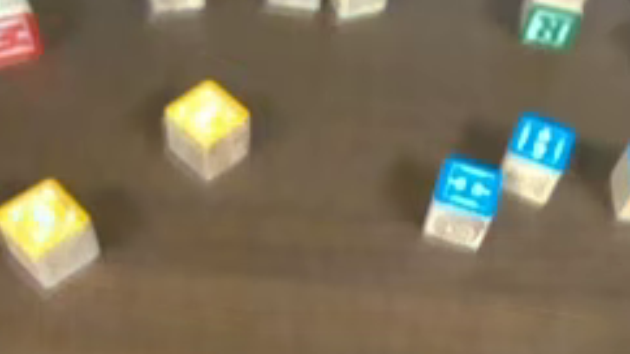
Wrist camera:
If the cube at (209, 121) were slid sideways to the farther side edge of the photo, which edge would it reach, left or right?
right

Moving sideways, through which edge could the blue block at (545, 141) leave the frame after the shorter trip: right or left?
right

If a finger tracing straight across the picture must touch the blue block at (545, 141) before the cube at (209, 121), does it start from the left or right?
right

